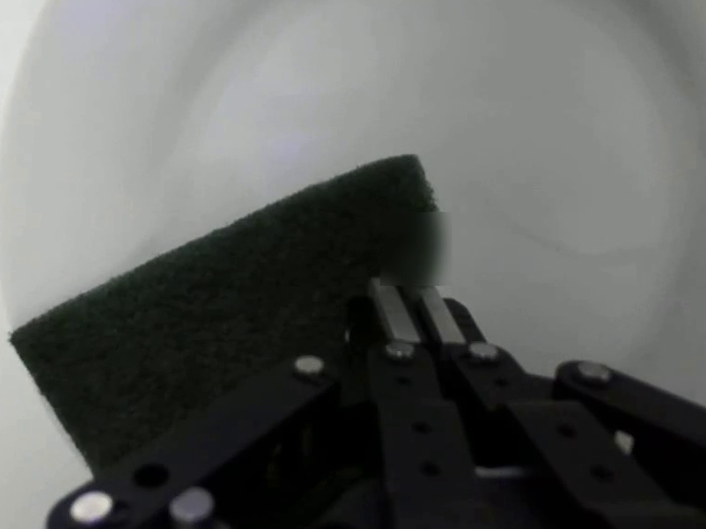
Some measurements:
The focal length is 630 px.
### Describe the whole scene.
A dark greenish-black pad with straight edges and a fuzzy surface lies on the left side of a smooth white dish. A black gripper with silvery screws comes in from the bottom, its closed fingertips by the pad's right side. The rest of the dish looks empty.

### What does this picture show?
A black robotic gripper reaches over a dark, rough-textured pad lying on a white, round, plate-like dish.

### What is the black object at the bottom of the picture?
It is a mechanical gripper with metal screws and two narrow fingertips.

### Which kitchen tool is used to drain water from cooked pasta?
A colander

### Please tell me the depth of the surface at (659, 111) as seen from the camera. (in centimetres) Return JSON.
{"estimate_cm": 19.8}

